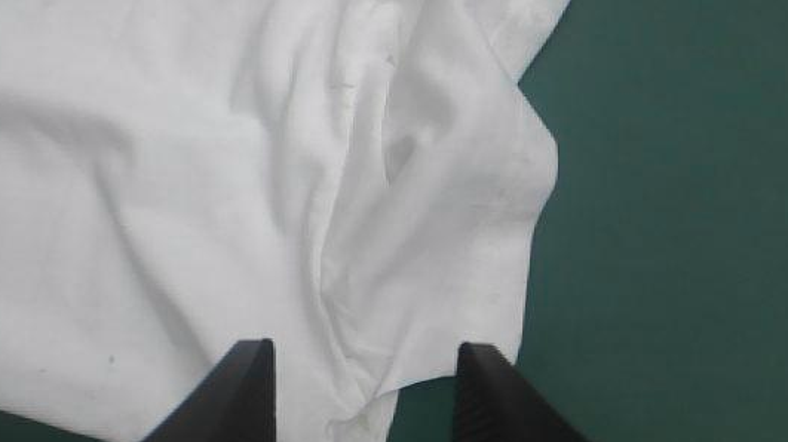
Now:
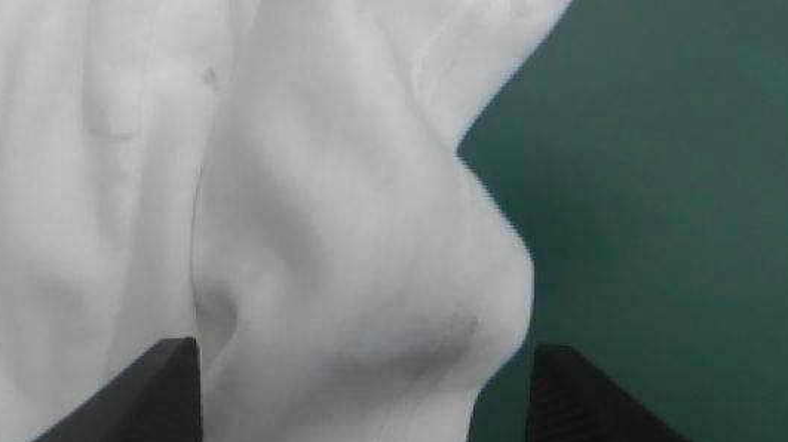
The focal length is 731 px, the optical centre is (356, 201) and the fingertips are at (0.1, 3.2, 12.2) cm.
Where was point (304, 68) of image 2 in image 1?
[441, 37]
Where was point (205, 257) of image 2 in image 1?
[391, 134]
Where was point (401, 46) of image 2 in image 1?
[485, 29]
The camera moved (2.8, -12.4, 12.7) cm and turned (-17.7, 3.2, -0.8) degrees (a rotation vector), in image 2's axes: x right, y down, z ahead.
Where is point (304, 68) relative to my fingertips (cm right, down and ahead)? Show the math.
In image 1: (441, 37)
Lens distortion: small
With the camera's turn undone = (441, 37) rotated by (17.7, -3.2, 0.8) degrees = (412, -224)
Shift in y = -224 - 68 = -292 px
Pixels from centre = -224 - 201 = -425 px
Depth = (focal length * move down - pixels from centre * move ahead) / shift = (731 * (-12.4) - (-425) * 12.7) / (-292) = (-9064.4 - (-5397.5)) / (-292) = -3666.9 / (-292) = 12.6 cm
Right of the camera = (x - centre x) * depth / focal length = (304 - 356) * 12.6 / 731 = -0.9 cm
Down from the camera = (y - centre y) * depth / focal length = (68 - 201) * 12.6 / 731 = -2.3 cm
Offset = (right, down, depth) - fingertips = (-0.9, -2.3, 12.6) - (0.1, 3.2, 12.2) = (-1.0, -5.5, 0.4) cm
Would the fingertips close on that exact spot? no
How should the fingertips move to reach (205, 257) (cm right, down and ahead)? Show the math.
In image 1: (391, 134)
Lens distortion: small
With the camera's turn undone = (391, 134) rotated by (17.7, -3.2, 0.8) degrees = (354, -108)
Shift in y = -108 - 257 = -365 px
Pixels from centre = -108 - 201 = -309 px
Depth = (focal length * move down - pixels from centre * move ahead) / shift = (731 * (-12.4) - (-309) * 12.7) / (-365) = (-9064.4 - (-3924.3)) / (-365) = -5140.1 / (-365) = 14.1 cm
Right of the camera = (x - centre x) * depth / focal length = (205 - 356) * 14.1 / 731 = -2.9 cm
Down from the camera = (y - centre y) * depth / focal length = (257 - 201) * 14.1 / 731 = 1.1 cm
Offset = (right, down, depth) - fingertips = (-2.9, 1.1, 14.1) - (0.1, 3.2, 12.2) = (-3.0, -2.1, 1.9) cm
Would the fingertips close on that exact spot? no
